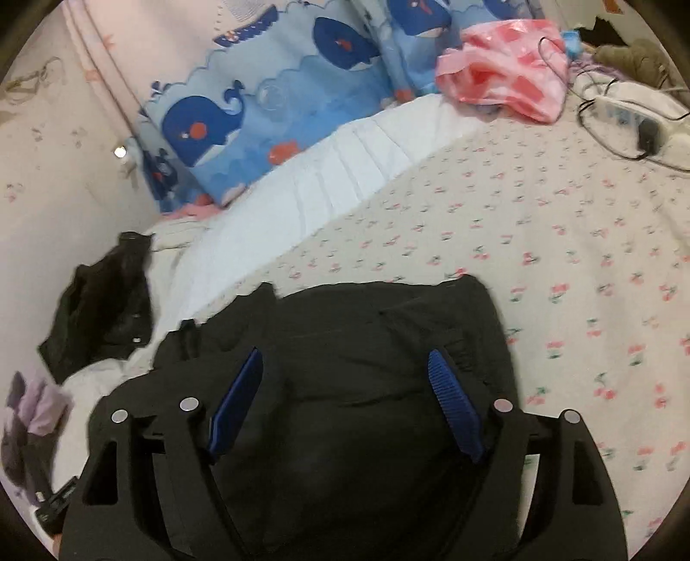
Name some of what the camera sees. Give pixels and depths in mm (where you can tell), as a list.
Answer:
- white striped quilt (336,173): 478 mm
- crumpled pink-and-red plastic bag (504,74)
- cherry sheet (560,237): 162 mm
- blue whale-print curtain (267,103): 636 mm

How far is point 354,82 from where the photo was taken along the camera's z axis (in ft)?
2.11

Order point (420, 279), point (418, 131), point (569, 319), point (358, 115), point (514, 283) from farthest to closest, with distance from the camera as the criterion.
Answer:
point (358, 115) → point (418, 131) → point (420, 279) → point (514, 283) → point (569, 319)

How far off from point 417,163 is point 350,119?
455 mm

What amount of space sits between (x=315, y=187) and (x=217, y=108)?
1.617 feet

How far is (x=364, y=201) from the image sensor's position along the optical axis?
386 mm

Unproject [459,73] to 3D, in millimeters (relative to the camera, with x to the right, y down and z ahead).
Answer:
(222, -397, 357)

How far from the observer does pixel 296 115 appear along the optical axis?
669 millimetres

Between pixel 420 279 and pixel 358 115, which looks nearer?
pixel 420 279

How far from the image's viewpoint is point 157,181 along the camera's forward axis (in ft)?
2.52

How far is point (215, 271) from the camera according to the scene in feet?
1.67

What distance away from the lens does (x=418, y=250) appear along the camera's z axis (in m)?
0.24

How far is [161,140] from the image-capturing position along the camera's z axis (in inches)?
24.96

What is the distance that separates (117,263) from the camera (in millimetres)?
523

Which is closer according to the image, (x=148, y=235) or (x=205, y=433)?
(x=205, y=433)

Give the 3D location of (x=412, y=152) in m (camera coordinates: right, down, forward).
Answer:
(0.117, -0.219, 0.409)

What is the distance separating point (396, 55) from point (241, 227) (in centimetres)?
59.8

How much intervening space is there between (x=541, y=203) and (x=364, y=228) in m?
0.21
